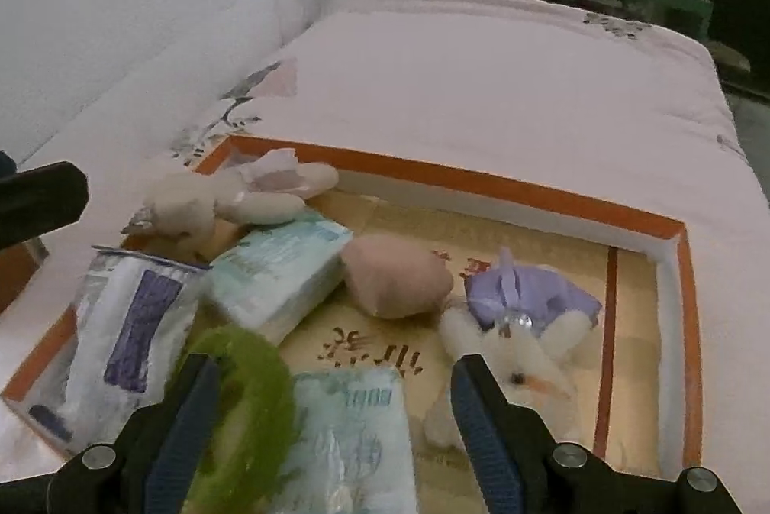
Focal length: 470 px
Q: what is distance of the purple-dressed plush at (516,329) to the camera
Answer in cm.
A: Around 16.8 centimeters
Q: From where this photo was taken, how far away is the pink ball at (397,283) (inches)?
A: Around 8.2 inches
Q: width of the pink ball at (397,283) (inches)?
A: Around 1.9 inches
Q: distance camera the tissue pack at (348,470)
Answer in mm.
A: Around 152 millimeters
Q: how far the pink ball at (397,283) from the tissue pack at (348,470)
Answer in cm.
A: Around 8.7 centimeters
